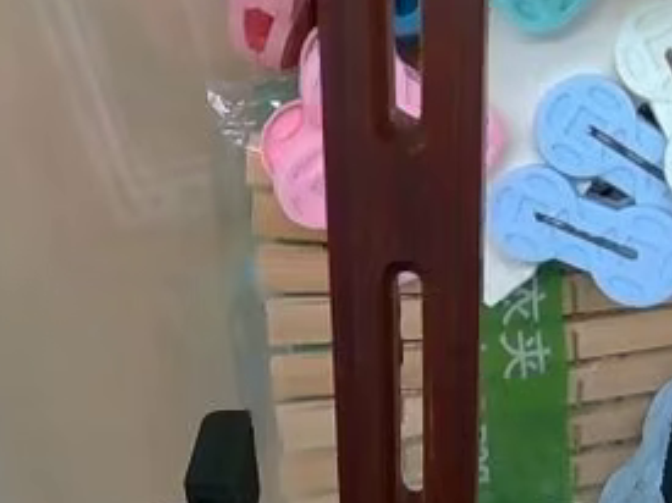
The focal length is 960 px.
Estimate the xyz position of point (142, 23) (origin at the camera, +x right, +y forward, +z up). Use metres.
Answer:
(-0.055, 0.289, 0.066)

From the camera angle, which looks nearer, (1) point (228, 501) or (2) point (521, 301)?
(1) point (228, 501)

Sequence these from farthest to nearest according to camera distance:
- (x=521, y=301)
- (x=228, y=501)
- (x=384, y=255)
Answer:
(x=521, y=301)
(x=228, y=501)
(x=384, y=255)

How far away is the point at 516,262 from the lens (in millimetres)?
256

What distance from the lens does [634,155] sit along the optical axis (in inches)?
9.35

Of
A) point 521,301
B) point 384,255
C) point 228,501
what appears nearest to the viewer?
point 384,255

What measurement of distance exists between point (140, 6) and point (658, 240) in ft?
0.528

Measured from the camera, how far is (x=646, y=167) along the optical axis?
0.237 metres

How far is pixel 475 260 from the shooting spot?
0.115 m

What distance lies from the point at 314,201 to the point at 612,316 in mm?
97

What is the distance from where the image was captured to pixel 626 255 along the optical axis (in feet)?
0.777

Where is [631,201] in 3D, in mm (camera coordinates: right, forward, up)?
(76, 244, 13)

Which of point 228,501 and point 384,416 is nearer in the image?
point 384,416

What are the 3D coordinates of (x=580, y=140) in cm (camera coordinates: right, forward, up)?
(6.1, 24.0, 2.8)

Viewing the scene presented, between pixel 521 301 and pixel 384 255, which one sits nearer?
pixel 384 255

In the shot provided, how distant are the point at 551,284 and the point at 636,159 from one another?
0.148ft

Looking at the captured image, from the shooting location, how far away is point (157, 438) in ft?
1.113

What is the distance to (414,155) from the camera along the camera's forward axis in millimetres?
113

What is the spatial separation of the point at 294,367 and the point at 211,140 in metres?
0.075

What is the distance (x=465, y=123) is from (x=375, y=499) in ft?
0.185

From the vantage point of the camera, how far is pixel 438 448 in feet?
0.401

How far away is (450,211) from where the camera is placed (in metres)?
0.114
